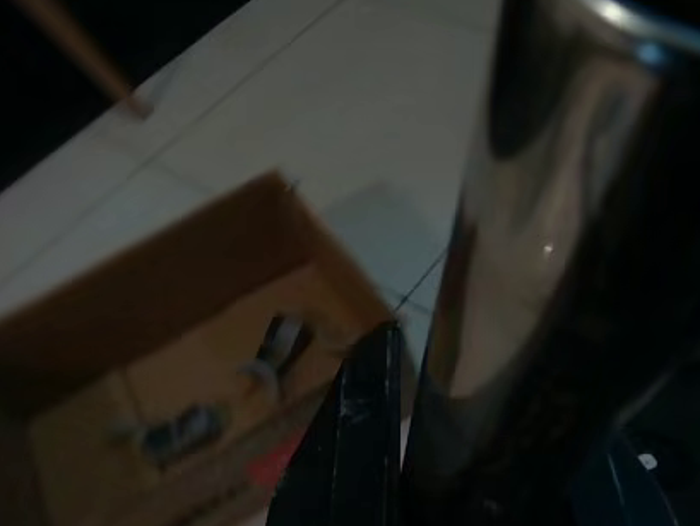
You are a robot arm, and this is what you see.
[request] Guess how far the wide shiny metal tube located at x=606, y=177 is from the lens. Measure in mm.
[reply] 51 millimetres.
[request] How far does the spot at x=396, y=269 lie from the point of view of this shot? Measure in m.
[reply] 0.83 metres.
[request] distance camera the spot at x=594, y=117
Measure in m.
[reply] 0.05 metres.
